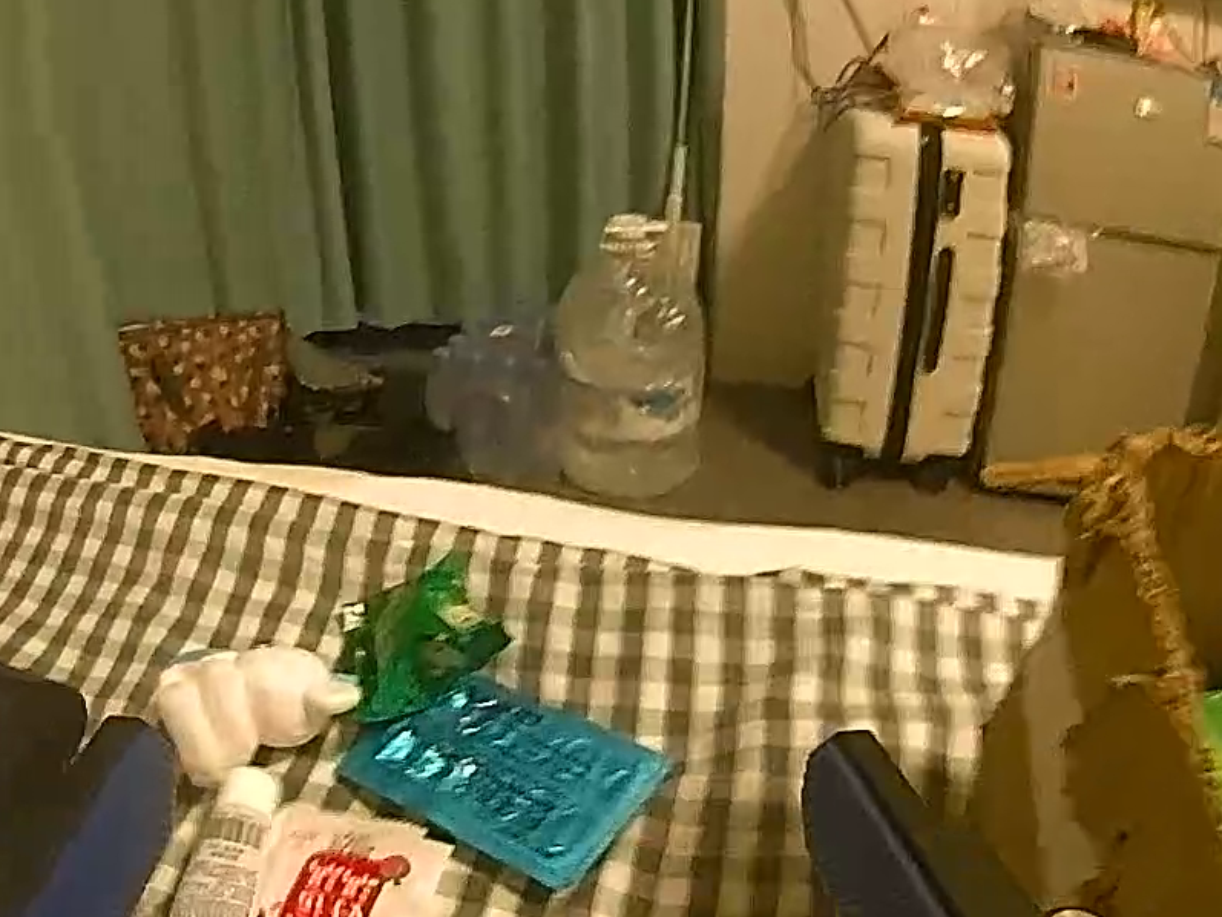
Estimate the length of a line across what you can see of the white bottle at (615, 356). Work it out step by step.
Physical size ≈ 23.9 cm
Endpoints: (560, 356), (704, 356)
Size in pixels = 704 - 560 = 144 px
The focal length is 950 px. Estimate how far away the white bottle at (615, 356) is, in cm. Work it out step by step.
Depth = focal length · physical size / size in pixels = 950 · 23.9 / 144 = 157.7 cm
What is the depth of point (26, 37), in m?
1.15
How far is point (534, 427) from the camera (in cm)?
161.9
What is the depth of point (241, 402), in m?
1.72
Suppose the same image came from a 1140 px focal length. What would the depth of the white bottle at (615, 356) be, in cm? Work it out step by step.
Depth = focal length · physical size / size in pixels = 1140 · 23.9 / 144 = 189.2 cm
